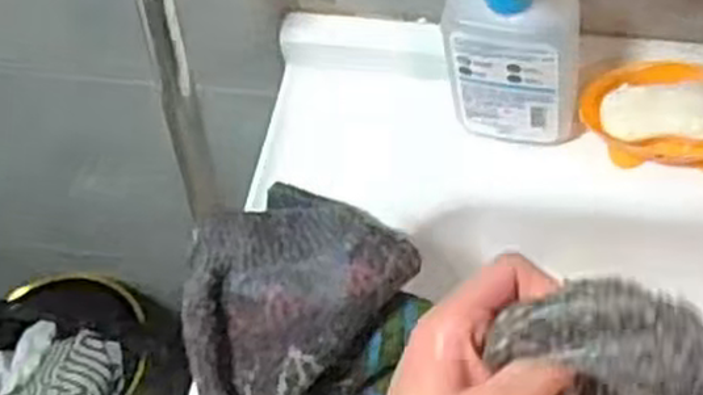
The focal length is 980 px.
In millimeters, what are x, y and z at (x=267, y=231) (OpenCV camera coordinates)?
(-54, 22, 676)

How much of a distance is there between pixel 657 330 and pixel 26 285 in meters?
1.092

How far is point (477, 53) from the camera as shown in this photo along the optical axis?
25.02 inches

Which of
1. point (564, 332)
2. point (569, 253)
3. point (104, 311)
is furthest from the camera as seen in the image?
point (104, 311)

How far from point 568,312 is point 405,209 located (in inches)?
17.05

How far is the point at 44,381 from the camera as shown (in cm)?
133.5

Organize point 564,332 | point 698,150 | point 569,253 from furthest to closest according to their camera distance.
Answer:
1. point 569,253
2. point 698,150
3. point 564,332

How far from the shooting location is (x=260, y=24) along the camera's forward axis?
0.794m

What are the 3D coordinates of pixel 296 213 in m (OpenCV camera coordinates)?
(-0.036, 0.010, 0.691)

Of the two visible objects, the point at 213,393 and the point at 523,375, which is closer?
the point at 523,375

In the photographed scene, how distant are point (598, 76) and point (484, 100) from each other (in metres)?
0.091

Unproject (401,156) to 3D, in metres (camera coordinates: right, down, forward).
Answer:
(0.040, -0.032, 0.761)

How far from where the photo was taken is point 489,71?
2.127 feet

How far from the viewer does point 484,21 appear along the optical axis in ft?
2.017

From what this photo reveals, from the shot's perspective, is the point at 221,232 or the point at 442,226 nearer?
the point at 221,232

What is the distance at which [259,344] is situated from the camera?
0.612m

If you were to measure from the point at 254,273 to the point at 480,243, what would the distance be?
0.200 meters

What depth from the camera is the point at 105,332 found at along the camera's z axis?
4.252 feet

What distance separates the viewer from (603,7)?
0.684 metres

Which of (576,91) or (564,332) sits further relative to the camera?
(576,91)

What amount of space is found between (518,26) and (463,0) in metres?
0.039

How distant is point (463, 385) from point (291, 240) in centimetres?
34.3

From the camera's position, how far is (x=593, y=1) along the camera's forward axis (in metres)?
0.679
